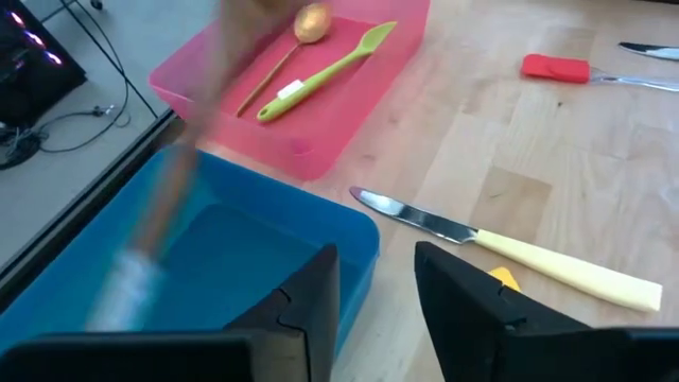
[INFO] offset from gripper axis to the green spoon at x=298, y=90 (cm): left 5.6; up 3.5
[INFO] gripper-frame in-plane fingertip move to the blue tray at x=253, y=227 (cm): left 8.6; down 6.9
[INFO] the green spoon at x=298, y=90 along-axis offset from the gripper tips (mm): 272
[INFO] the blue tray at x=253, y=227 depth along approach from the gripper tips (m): 0.164
